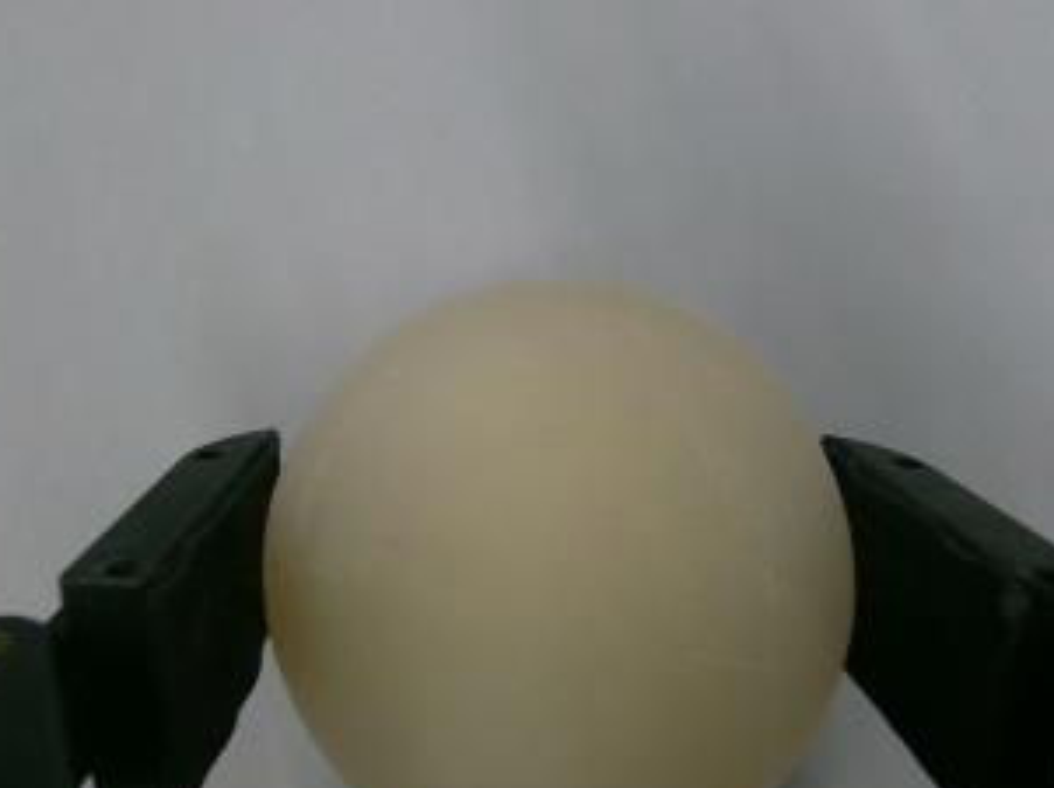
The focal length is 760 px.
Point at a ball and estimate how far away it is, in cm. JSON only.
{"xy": [558, 551], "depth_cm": 7.1}
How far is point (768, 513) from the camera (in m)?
0.074
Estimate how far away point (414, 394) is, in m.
0.076
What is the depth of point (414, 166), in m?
0.118
